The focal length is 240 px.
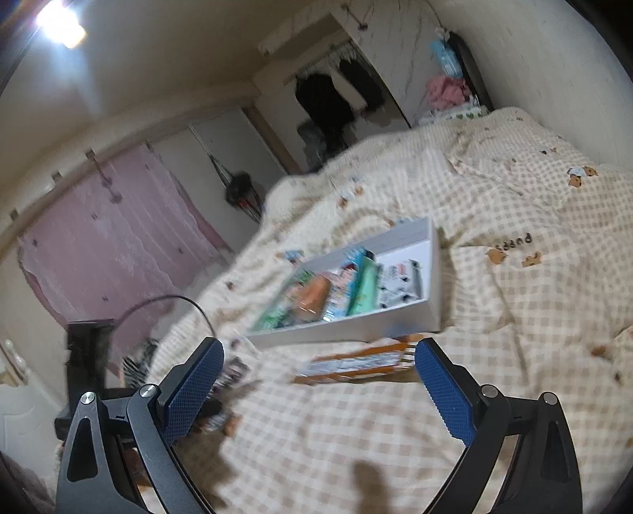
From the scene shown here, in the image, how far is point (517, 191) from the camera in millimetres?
242

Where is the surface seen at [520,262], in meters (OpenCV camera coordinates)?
(0.204, -0.008, 0.185)

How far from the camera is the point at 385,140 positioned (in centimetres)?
106.5

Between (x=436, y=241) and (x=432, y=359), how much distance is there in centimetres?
23.0

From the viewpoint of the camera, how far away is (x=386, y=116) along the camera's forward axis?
2135mm

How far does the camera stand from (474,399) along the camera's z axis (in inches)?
2.39

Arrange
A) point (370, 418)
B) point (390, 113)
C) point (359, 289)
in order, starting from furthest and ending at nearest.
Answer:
point (390, 113) > point (359, 289) > point (370, 418)

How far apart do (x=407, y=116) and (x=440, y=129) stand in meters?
1.256

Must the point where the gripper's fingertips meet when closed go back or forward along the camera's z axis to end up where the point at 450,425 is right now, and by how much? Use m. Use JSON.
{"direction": "back", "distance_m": 0.062}

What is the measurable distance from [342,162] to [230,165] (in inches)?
56.22

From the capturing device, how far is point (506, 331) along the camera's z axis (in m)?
0.160

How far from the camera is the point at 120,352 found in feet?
3.630

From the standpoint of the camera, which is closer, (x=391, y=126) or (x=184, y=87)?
(x=184, y=87)

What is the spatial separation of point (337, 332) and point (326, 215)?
1.263 ft

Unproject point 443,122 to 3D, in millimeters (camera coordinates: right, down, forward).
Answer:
(523, -617, 787)

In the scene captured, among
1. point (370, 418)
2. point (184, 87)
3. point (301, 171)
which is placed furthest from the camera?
point (301, 171)

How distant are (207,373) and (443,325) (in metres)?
0.193

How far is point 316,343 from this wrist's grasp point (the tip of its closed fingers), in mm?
150

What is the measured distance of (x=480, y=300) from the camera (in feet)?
0.679

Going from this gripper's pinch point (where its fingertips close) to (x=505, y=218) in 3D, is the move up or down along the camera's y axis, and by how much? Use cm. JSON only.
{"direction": "up", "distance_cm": 9.9}

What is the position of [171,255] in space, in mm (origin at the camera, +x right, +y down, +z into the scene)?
(-1062, -104, 1535)

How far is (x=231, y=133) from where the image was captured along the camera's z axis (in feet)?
7.159

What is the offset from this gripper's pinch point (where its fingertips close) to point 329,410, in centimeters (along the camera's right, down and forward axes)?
(0.7, 7.3, 3.8)

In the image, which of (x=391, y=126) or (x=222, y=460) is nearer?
(x=222, y=460)

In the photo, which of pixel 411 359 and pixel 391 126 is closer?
pixel 411 359

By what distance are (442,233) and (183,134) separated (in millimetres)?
2325

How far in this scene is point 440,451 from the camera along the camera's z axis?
0.348ft
